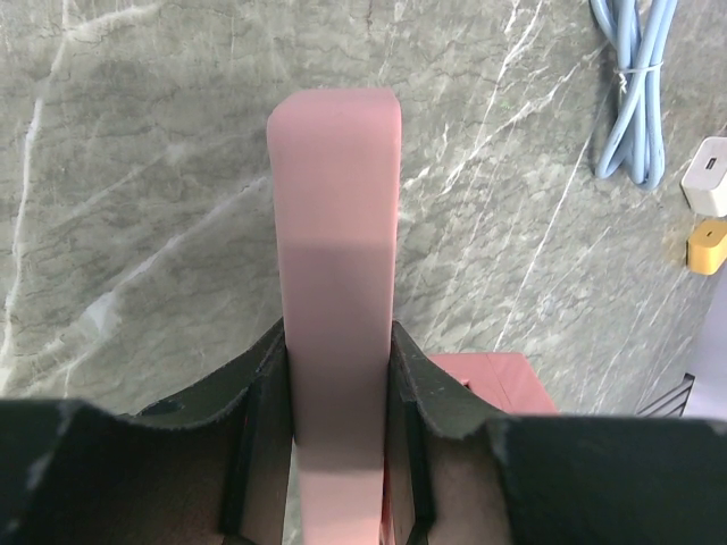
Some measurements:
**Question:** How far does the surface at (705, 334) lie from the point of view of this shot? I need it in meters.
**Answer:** 0.636 m

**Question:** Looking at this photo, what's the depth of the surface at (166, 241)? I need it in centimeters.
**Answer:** 16.9 cm

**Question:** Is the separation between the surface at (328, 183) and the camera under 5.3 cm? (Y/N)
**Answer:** N

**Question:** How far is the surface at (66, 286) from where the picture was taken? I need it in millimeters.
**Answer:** 155 mm

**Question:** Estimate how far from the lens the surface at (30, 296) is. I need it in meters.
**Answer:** 0.149 m

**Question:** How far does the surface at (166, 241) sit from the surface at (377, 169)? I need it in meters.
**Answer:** 0.111 m

